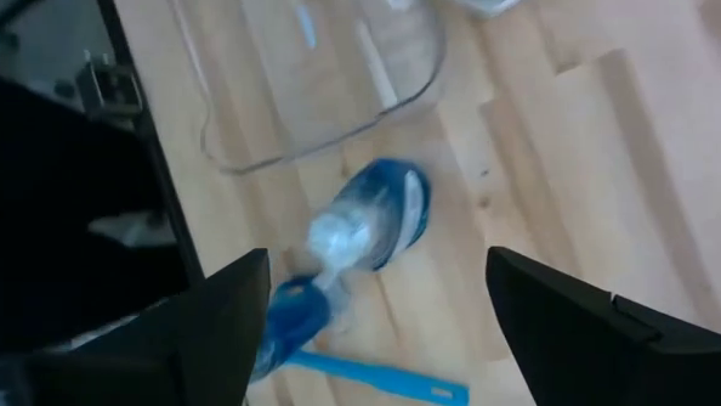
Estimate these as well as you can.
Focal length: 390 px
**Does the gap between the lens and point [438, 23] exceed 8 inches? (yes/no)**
Yes.

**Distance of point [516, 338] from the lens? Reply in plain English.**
From the lens, point [516, 338] is about 3.7 inches away.

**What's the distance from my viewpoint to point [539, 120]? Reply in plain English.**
The camera depth at point [539, 120] is 11.6 inches.

